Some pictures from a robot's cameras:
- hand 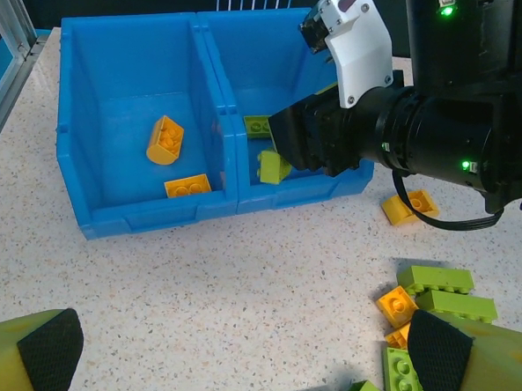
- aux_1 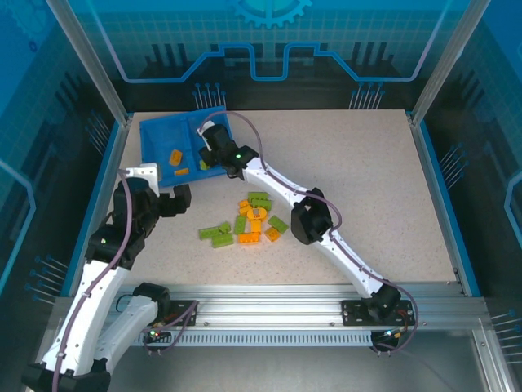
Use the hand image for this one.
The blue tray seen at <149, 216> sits 10.1in from the gripper's fingertips.
